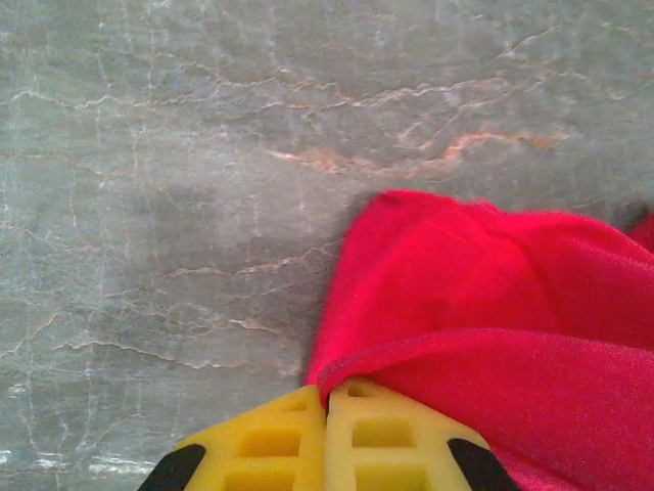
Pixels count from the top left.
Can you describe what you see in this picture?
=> Yellow gripper fingers with black parts at their sides are at the bottom of the view, next to a bright red piece of fabric on a grey stone-look surface with pale and rusty veins.
Estimate the distance that separates pixel (90, 104) and the grey veined worktop at pixel (153, 153).
=> 2.9 centimetres.
How far does the camera sit from pixel (174, 83)?
=> 16.7 centimetres.
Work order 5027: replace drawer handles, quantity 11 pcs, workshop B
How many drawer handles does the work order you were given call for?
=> The work order calls for 11 pcs.
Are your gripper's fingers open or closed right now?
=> My gripper's fingers are closed.
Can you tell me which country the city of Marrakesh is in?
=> Morocco
Which is farther out, the grey veined worktop at pixel (153, 153) or pixel (635, 98)?
=> Pixel (635, 98).
